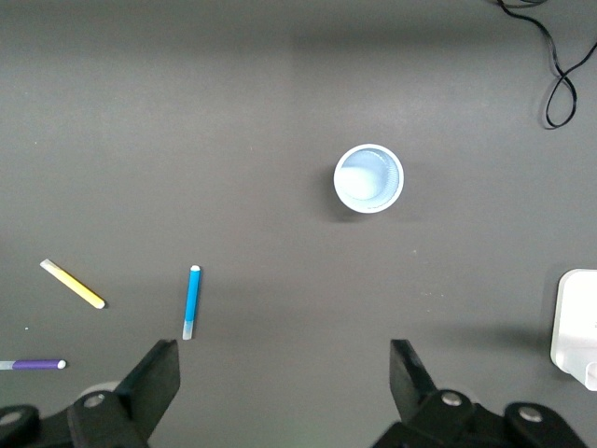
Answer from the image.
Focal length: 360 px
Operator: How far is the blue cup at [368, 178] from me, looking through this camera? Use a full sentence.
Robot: The distance from the camera to the blue cup at [368, 178] is 55.6 centimeters.
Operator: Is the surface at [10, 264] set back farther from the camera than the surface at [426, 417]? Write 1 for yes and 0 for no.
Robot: 1
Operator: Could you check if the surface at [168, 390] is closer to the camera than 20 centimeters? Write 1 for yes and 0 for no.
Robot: 1
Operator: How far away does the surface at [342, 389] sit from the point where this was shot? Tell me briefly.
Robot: The depth of the surface at [342, 389] is 62.1 centimeters.
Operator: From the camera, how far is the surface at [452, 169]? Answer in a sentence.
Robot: The distance from the camera to the surface at [452, 169] comes out to 55.1 centimeters.
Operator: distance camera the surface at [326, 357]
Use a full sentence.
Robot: The distance between the lens and the surface at [326, 357] is 61.6 centimeters.
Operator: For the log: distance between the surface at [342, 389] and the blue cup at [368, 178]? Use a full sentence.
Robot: A straight line from the surface at [342, 389] to the blue cup at [368, 178] would be 36.3 centimeters long.
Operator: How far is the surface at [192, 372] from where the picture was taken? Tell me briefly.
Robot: The depth at the surface at [192, 372] is 64.5 centimeters.
